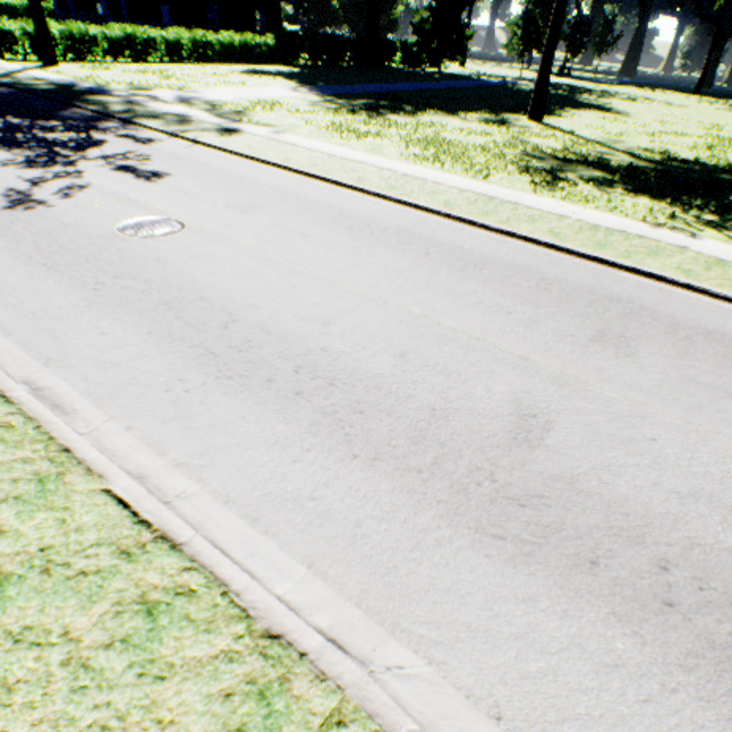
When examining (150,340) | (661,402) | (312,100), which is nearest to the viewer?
(661,402)

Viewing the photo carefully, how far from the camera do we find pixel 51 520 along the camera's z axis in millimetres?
4069

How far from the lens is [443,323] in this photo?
23.7 feet

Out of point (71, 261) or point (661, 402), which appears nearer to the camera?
point (661, 402)

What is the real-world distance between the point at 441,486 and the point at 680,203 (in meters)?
13.6

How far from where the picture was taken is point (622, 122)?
94.5 ft

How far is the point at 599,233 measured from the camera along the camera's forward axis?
10.8 metres

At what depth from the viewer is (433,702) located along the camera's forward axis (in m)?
3.09

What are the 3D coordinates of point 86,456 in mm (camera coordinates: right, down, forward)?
(-2440, 800, 4659)

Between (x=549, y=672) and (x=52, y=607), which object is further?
(x=52, y=607)

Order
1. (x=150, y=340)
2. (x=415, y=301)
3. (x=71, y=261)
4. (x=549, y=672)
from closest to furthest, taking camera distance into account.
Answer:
(x=549, y=672), (x=150, y=340), (x=415, y=301), (x=71, y=261)

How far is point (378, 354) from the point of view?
6442mm

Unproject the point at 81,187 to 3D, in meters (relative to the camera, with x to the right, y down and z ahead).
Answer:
(-6.08, -3.84, 11.57)

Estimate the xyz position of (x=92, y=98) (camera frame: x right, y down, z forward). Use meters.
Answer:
(-10.54, -10.39, 20.94)

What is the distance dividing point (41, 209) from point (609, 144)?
21534mm

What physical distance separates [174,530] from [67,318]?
4.15 metres

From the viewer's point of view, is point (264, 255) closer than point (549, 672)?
No

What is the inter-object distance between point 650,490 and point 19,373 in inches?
263

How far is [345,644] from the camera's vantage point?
341 cm

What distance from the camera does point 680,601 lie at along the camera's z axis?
3.65 meters

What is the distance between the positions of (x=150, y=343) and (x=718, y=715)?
6.46 metres

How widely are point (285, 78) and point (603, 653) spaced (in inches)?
1508

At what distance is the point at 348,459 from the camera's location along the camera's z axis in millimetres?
4872
